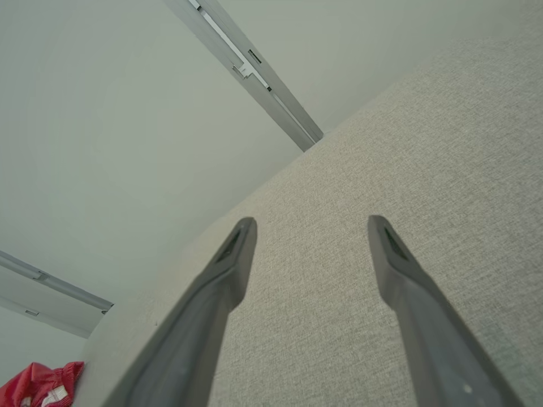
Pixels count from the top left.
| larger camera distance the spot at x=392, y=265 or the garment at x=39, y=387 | The garment at x=39, y=387 |
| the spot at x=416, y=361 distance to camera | 6.3 cm |
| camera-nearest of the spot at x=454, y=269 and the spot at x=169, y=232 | The spot at x=454, y=269 |
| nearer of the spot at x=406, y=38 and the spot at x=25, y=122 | The spot at x=406, y=38 |
